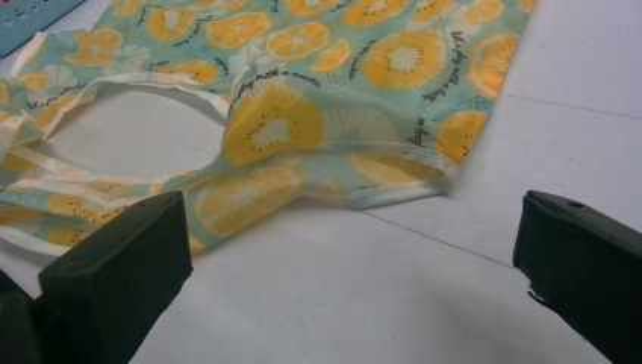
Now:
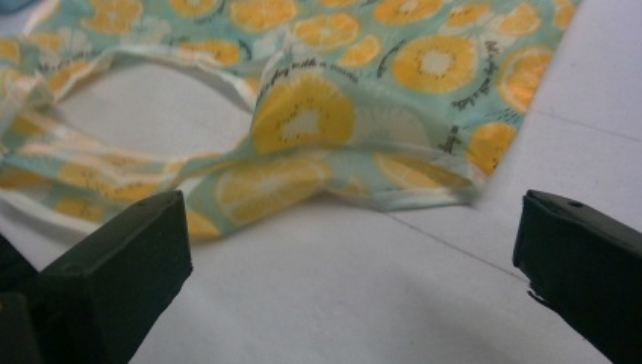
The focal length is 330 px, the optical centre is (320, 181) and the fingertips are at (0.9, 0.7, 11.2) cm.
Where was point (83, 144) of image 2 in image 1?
[71, 175]
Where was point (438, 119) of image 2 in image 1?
[405, 113]
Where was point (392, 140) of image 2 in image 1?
[363, 138]
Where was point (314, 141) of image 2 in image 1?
[288, 148]
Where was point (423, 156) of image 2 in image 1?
[395, 152]
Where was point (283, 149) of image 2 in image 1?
[259, 158]
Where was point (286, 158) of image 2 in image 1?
[263, 167]
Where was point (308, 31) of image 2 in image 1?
[280, 42]
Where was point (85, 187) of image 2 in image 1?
[73, 216]
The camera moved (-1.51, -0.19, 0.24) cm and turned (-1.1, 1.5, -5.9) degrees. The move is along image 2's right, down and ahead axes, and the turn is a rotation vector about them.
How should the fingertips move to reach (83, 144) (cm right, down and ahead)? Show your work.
Match in image 1: (71, 175)
Lens distortion: small
Without the rotation = (71, 175) rotated by (1.1, -1.5, 5.9) degrees = (59, 142)
Disparity in x = 59 - 83 = -24 px
Pixels from centre = 59 - 320 = -261 px
Depth = (focal length * move right - pixels from centre * move ahead) / disparity = (330 * (-1.51) - (-261) * 0.24) / (-24) = (-498.3 - (-62.64)) / (-24) = -435.66 / (-24) = 18.2 cm
Right of the camera = (x - centre x) * depth / focal length = (83 - 320) * 18.2 / 330 = -13.1 cm
Down from the camera = (y - centre y) * depth / focal length = (144 - 181) * 18.2 / 330 = -2.0 cm
Offset = (right, down, depth) - fingertips = (-13.1, -2.0, 18.2) - (0.9, 0.7, 11.2) = (-14.0, -2.7, 7.0) cm
Between the fingers? no
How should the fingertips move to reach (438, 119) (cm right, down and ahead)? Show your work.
Match in image 1: (405, 113)
Lens distortion: small
Without the rotation = (405, 113) rotated by (1.1, -1.5, 5.9) degrees = (403, 116)
Disparity in x = 403 - 438 = -35 px
Pixels from centre = 403 - 320 = 83 px
Depth = (focal length * move right - pixels from centre * move ahead) / disparity = (330 * (-1.51) - 83 * 0.24) / (-35) = (-498.3 - 19.92) / (-35) = -518.22 / (-35) = 14.8 cm
Right of the camera = (x - centre x) * depth / focal length = (438 - 320) * 14.8 / 330 = 5.3 cm
Down from the camera = (y - centre y) * depth / focal length = (119 - 181) * 14.8 / 330 = -2.8 cm
Offset = (right, down, depth) - fingertips = (5.3, -2.8, 14.8) - (0.9, 0.7, 11.2) = (4.4, -3.5, 3.6) cm
Between the fingers? no
